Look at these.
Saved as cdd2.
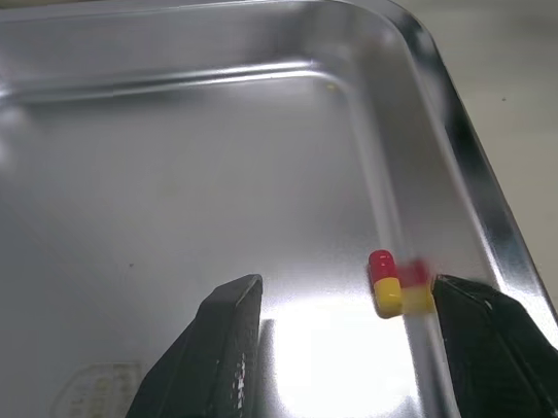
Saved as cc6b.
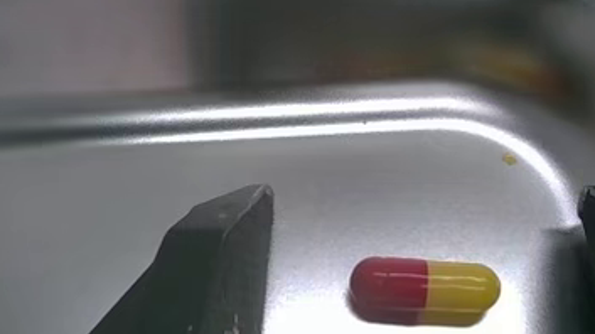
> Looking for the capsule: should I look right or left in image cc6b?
Right.
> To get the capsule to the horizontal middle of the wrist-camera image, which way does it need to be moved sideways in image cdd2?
Left.
